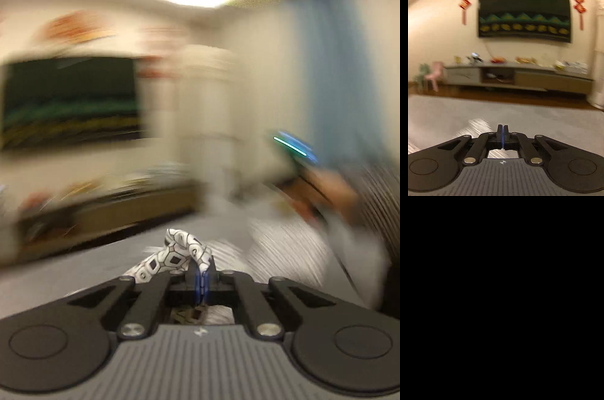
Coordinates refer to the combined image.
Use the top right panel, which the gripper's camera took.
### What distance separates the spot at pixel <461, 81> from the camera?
1.54 m

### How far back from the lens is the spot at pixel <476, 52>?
1.63 m

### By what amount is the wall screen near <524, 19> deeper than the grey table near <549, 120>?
0.90 m

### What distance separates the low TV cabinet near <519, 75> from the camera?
1.34 m

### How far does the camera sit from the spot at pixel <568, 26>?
1.10 m

